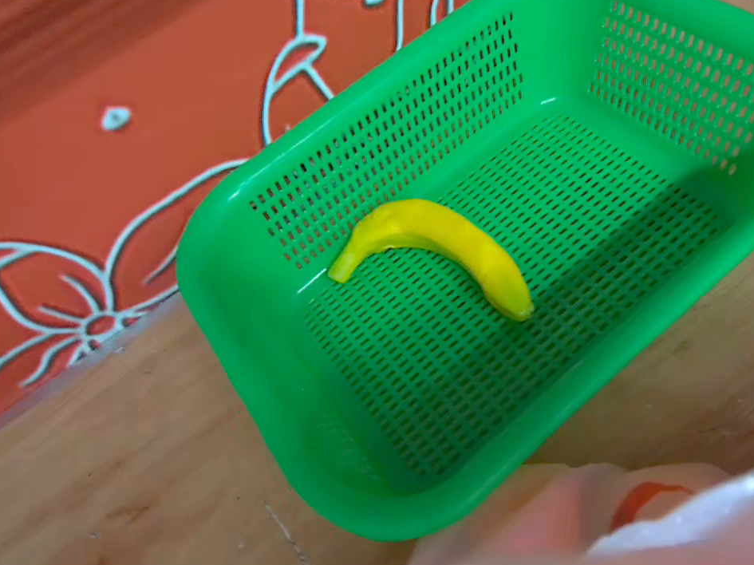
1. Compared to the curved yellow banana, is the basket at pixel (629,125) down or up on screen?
up
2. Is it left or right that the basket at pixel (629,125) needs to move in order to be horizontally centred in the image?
left
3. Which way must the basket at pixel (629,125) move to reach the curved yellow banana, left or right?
left
